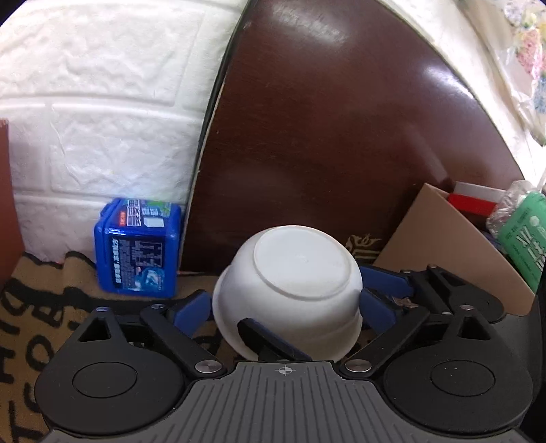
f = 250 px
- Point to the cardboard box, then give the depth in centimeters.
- (443,245), 21 cm
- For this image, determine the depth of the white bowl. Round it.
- Around 13 cm.
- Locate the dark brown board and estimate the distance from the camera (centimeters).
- (341,136), 18 cm
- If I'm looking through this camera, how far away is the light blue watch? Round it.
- The camera can't see the light blue watch from here.
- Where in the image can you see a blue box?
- (138,248)
